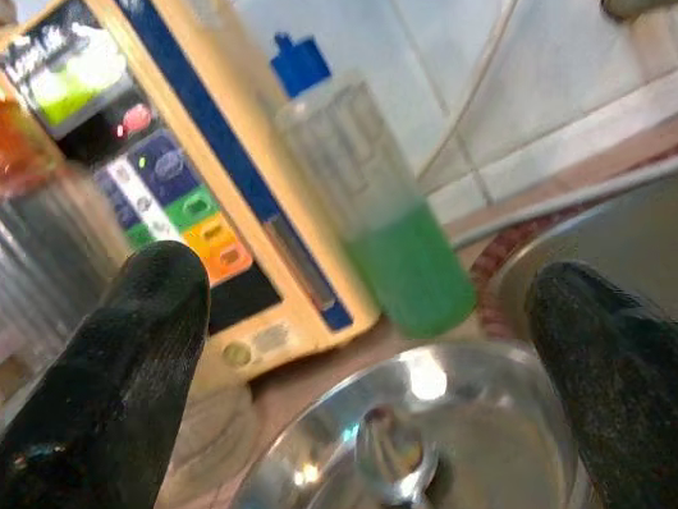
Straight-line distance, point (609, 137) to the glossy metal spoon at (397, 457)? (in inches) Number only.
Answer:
14.4
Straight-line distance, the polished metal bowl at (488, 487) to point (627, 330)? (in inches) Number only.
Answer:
6.4
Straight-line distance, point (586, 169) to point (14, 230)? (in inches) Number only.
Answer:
17.0
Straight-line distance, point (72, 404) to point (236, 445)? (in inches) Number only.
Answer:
11.2
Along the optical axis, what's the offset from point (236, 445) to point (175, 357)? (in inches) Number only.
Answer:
-9.4
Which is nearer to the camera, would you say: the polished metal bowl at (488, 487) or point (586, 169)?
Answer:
polished metal bowl at (488, 487)
